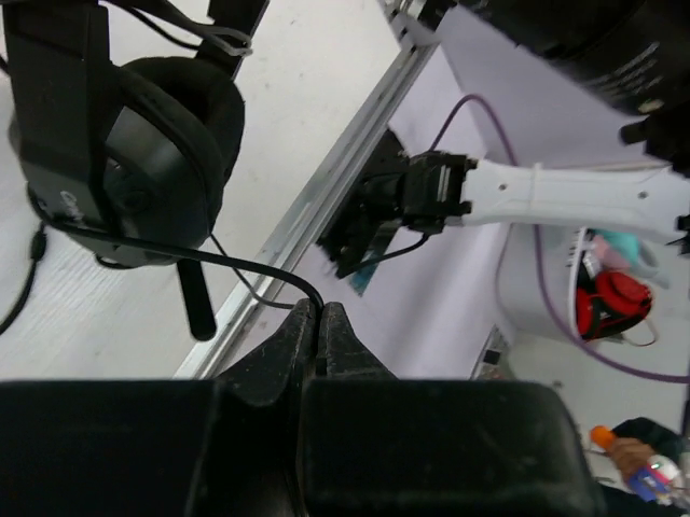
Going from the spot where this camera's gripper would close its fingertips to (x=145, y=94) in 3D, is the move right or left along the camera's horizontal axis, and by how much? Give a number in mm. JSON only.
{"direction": "left", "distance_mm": 64}

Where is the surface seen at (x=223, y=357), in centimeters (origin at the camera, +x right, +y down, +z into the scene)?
(-11.3, 9.5, 42.4)

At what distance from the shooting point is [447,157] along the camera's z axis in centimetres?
44.0

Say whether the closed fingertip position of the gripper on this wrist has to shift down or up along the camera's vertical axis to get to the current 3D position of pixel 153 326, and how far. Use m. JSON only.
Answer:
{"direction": "down", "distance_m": 0.040}

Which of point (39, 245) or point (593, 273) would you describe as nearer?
point (39, 245)

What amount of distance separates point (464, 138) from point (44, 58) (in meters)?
0.688

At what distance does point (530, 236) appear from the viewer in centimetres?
82.5

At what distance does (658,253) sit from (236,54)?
3.014 feet

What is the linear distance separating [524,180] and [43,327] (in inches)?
17.13

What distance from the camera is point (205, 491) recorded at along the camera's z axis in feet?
0.117

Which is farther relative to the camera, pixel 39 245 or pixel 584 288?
pixel 584 288

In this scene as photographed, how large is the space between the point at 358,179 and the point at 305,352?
0.461 m

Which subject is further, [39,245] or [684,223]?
[684,223]

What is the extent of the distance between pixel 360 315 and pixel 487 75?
0.430 metres

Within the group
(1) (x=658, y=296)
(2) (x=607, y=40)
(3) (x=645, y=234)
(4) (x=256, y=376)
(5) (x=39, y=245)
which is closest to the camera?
(4) (x=256, y=376)

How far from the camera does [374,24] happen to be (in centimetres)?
54.7

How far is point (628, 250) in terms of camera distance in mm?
778

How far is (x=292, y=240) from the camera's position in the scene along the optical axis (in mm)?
478

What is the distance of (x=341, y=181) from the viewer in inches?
20.95

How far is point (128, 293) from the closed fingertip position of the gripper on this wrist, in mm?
267

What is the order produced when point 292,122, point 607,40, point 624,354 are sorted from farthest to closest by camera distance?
point 624,354 > point 292,122 > point 607,40

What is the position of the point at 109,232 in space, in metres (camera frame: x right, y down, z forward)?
(-0.087, -0.012, 0.161)

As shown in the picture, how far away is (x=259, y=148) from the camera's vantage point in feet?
1.436

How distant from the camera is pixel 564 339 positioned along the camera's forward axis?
2.608 ft

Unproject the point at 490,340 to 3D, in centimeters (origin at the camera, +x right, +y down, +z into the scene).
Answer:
(30.9, 15.8, 85.0)

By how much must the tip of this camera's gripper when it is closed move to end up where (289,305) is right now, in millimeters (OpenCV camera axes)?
(-48, 31, 327)

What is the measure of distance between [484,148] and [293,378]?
2.577 ft
